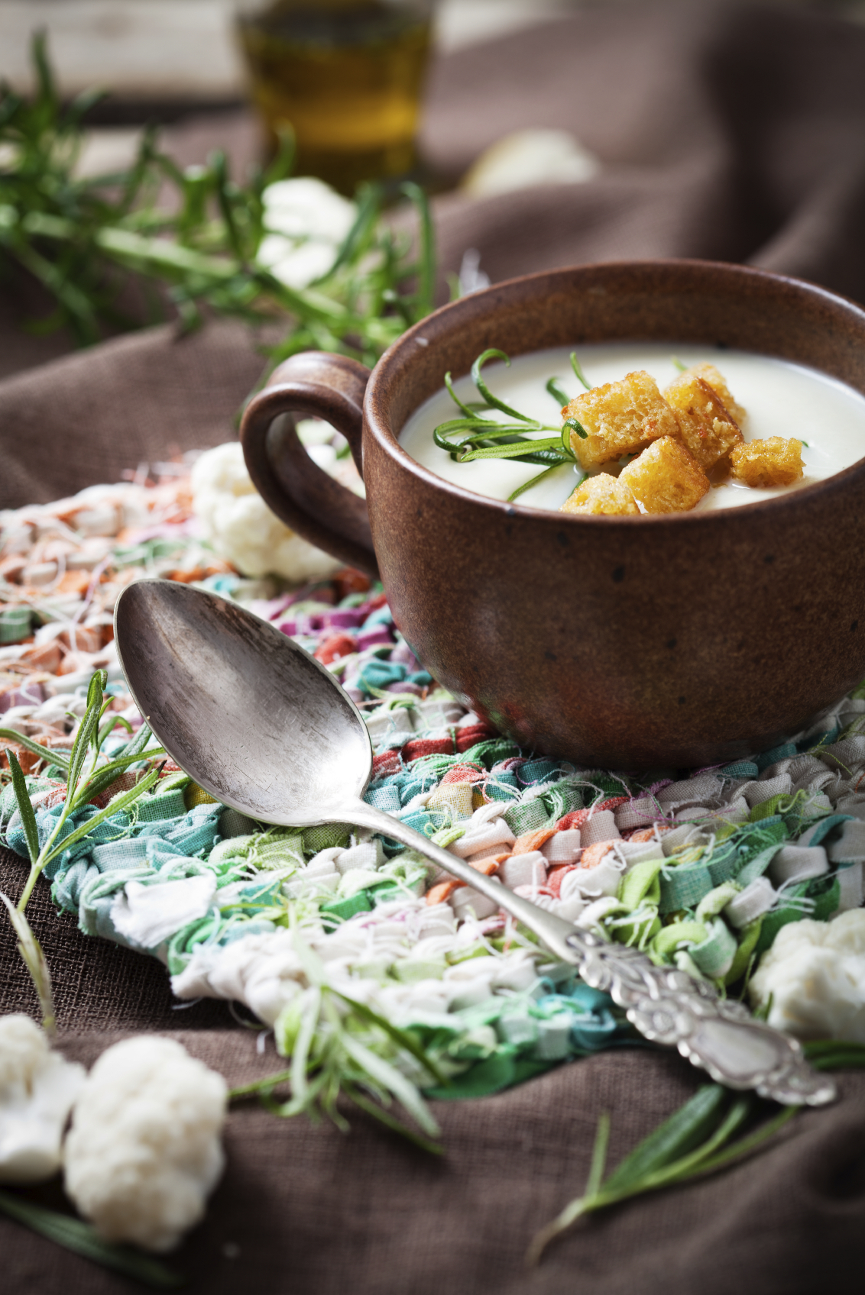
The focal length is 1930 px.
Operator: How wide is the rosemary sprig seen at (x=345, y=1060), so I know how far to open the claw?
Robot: about 2.2 centimetres
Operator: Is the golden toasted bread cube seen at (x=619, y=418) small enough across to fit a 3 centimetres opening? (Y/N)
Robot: Y
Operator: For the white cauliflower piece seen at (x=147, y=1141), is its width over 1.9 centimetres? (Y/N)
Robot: Y
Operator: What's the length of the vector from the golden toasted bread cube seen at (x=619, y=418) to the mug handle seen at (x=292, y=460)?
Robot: about 7.9 centimetres
